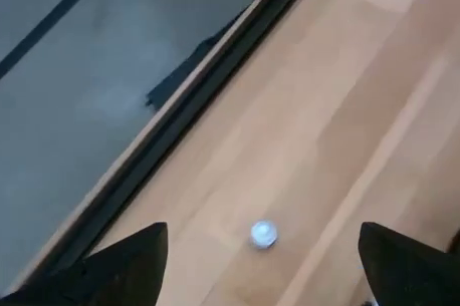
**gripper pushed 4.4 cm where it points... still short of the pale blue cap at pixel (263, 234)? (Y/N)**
Y.

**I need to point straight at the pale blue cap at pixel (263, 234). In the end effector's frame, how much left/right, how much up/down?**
0.8 cm to the right, then 6.1 cm down.

